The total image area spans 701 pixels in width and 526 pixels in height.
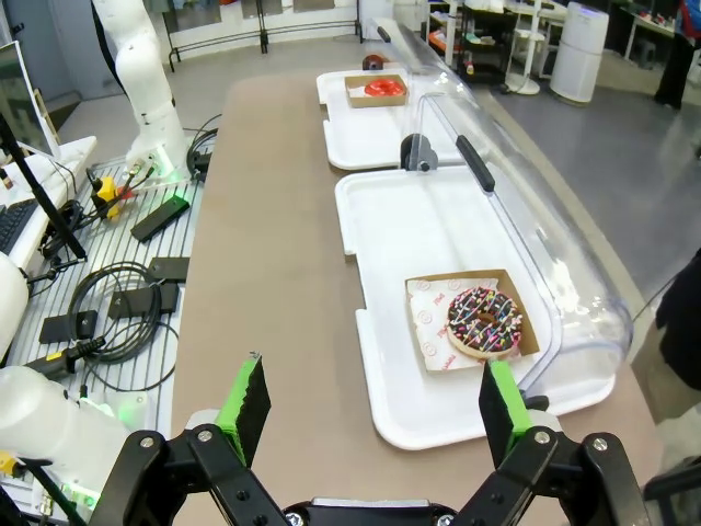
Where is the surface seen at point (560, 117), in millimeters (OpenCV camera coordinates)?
(1565, -1157, 2558)

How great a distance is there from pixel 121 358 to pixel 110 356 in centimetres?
2.2

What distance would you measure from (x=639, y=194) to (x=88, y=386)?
2.729m

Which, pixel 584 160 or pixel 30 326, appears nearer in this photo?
pixel 30 326

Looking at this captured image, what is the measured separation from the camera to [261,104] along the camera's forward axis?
0.929 meters

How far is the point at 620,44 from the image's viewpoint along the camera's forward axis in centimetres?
321.6

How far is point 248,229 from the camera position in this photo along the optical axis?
2.057 feet

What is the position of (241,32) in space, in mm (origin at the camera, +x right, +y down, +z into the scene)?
(-1069, -2328, 3293)

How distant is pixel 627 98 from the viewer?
2968 mm

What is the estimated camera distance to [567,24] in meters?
2.388

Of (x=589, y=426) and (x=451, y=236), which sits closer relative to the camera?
(x=589, y=426)

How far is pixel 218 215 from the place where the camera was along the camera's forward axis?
654 millimetres

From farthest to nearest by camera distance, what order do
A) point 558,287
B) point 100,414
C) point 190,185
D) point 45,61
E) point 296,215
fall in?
point 45,61
point 190,185
point 296,215
point 100,414
point 558,287

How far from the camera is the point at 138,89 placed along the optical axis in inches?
30.21

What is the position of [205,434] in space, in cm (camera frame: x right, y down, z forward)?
(-4.0, 4.5, 9.9)

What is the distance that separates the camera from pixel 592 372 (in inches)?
14.88

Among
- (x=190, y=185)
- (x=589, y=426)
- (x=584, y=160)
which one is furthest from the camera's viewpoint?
(x=584, y=160)

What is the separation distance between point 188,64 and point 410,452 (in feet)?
13.203

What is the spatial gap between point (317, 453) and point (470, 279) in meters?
0.288

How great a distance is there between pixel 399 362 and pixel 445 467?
0.133 metres

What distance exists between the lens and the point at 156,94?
32.28 inches

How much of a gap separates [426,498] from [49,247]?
1.003m

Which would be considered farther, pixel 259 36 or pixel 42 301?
pixel 259 36
